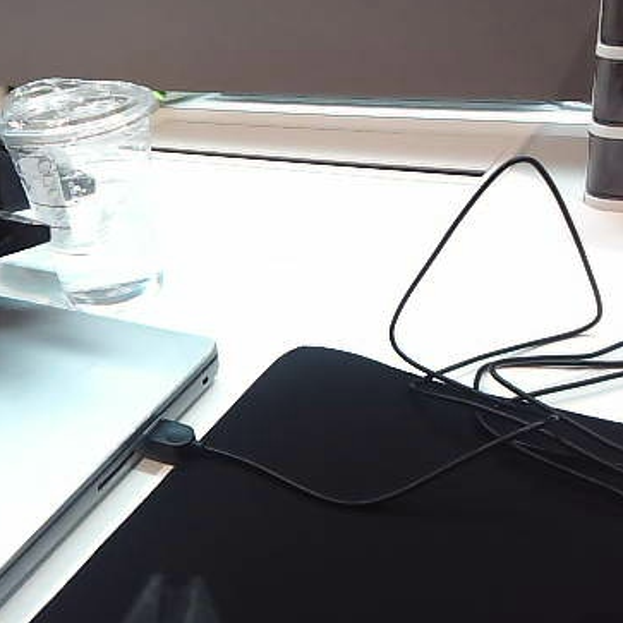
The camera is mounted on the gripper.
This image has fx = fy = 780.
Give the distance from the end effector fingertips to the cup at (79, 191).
14.5 inches.

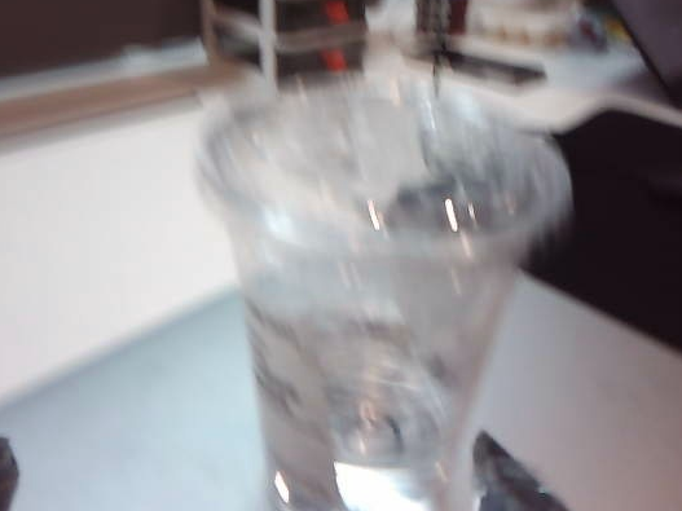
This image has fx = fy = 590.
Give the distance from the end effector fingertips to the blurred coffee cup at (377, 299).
2.0 inches.

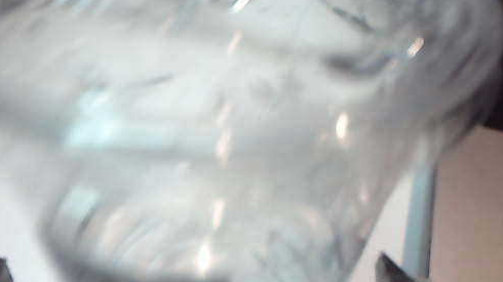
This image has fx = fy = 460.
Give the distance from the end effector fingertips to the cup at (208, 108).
6.3 inches.

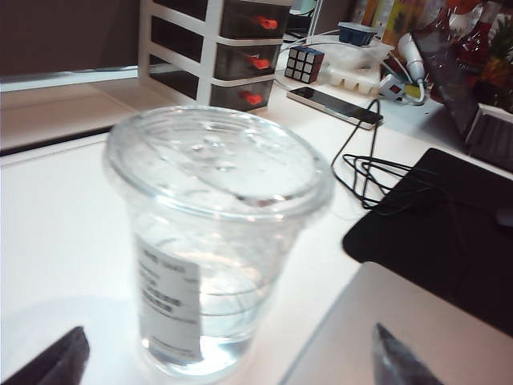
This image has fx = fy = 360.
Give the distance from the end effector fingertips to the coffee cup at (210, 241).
1.5 inches.

